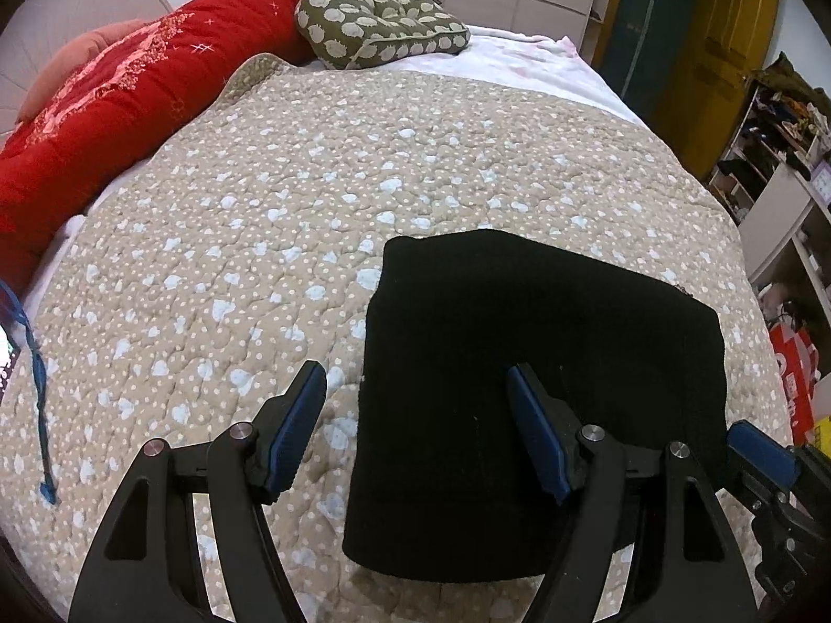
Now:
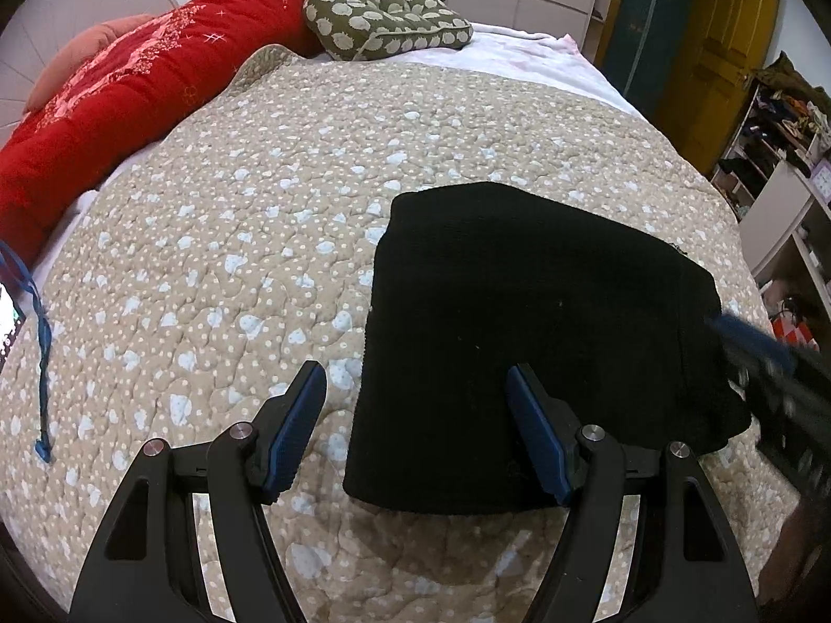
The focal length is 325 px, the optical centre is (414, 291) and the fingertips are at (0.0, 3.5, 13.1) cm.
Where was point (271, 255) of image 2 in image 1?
[259, 301]
